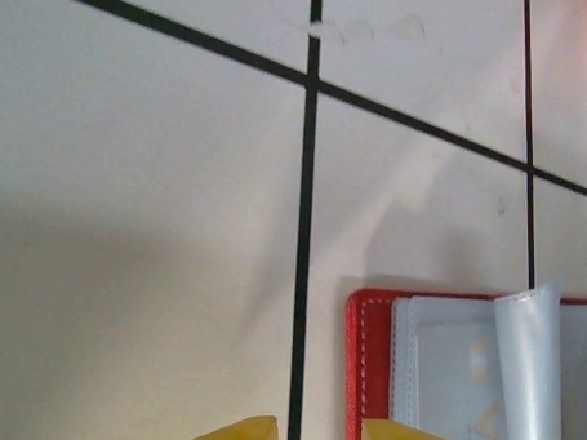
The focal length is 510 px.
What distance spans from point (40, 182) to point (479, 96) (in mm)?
139

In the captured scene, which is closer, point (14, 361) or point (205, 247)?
point (14, 361)

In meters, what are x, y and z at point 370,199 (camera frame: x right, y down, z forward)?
(0.021, -0.005, 0.138)

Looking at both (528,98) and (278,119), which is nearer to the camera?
(278,119)

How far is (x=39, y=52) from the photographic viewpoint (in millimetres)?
96

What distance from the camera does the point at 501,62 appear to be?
184 mm

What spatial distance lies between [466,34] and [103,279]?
142 millimetres

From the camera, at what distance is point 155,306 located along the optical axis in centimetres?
10.1

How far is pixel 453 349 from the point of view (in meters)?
0.14

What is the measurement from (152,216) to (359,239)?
5.5 cm

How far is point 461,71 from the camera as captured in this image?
169 mm

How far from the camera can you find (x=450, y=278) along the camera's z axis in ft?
0.50

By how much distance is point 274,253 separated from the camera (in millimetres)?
118

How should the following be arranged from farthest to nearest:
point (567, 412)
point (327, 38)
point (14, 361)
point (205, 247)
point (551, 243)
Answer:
point (551, 243) > point (567, 412) > point (327, 38) > point (205, 247) > point (14, 361)

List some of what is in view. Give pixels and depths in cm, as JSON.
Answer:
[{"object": "card holder", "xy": [468, 385], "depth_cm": 13.7}]

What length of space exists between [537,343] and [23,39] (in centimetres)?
14.4

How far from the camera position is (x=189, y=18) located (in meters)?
0.12

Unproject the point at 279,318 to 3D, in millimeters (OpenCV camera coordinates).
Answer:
(-3, 23, 117)
